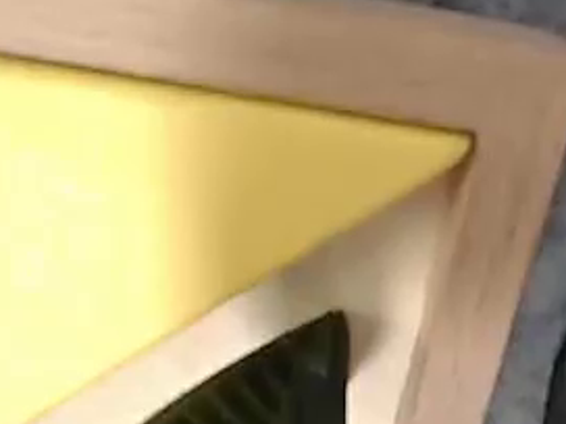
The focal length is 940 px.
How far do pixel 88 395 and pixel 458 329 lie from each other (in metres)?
0.05

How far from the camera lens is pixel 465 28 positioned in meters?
0.09

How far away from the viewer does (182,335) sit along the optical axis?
12.3 cm

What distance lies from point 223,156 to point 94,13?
1.9cm

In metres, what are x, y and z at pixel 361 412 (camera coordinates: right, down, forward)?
(0.010, 0.027, 0.125)

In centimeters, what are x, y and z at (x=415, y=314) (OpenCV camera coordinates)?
(1.7, 1.3, 11.7)

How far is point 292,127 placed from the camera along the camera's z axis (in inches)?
3.78

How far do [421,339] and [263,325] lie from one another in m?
0.02

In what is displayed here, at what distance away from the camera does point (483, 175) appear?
99 mm

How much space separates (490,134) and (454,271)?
1.7 centimetres

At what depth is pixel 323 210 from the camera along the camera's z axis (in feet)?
0.33

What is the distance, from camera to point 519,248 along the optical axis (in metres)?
0.10

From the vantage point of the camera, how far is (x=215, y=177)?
10.0 cm

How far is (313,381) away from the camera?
107mm

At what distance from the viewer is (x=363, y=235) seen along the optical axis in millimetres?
113

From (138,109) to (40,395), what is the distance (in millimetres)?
39

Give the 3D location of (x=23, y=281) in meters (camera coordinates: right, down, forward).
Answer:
(-0.028, 0.008, 0.109)
